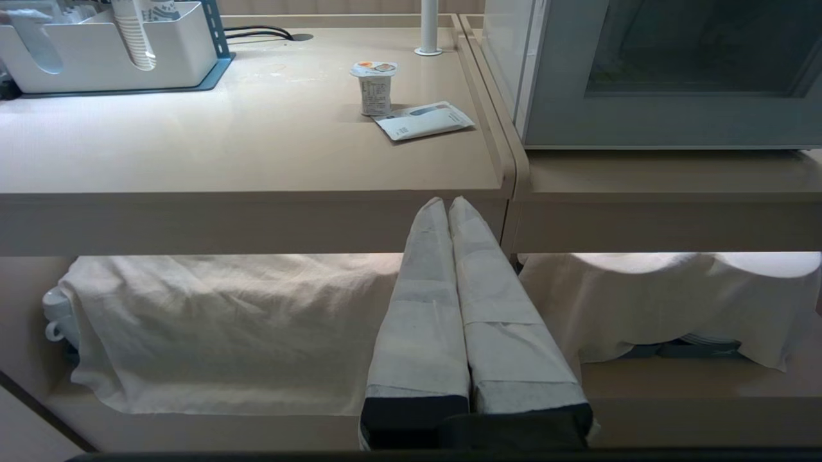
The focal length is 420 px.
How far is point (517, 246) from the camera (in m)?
0.536
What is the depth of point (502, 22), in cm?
59.8
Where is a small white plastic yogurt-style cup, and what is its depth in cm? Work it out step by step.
Pixel: (375, 72)
Endpoints: (371, 114), (374, 61)
Size in the image = √((374 - 371)² + (114 - 61)²) = 53 px
Physical size ≈ 7.4 cm
Depth = focal length · physical size / size in the image = 420 · 7.4 / 53 = 58.6 cm
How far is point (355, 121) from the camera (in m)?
0.596
